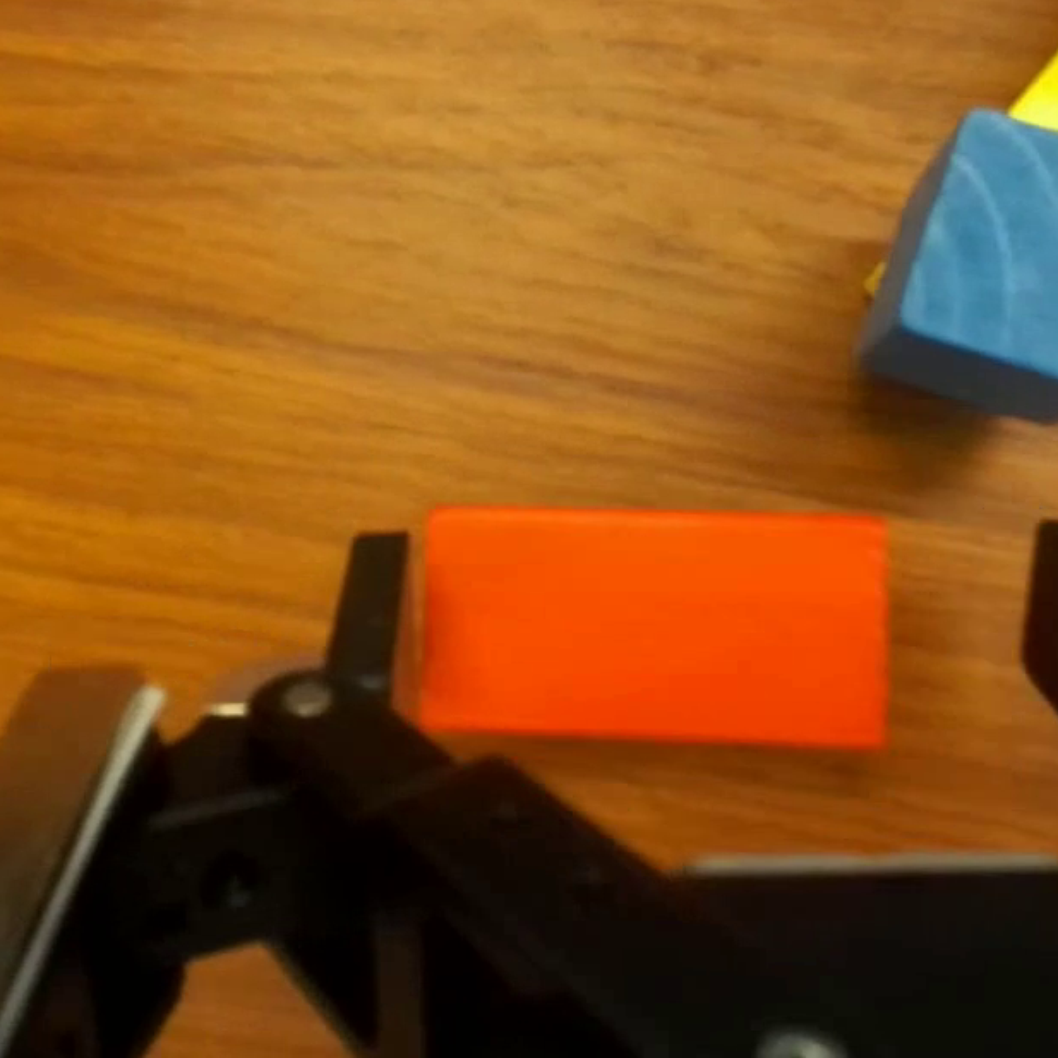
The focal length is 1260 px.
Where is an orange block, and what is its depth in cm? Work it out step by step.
Pixel: (652, 626)
Edges: (639, 740), (648, 510)
Apparent size = √((648 − 639)² + (740 − 510)²) = 230 px
Physical size ≈ 3.0 cm
Depth = focal length × physical size / apparent size = 1260 × 3.0 / 230 = 16.4 cm
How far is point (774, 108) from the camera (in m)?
0.20
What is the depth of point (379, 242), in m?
0.20
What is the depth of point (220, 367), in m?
0.20
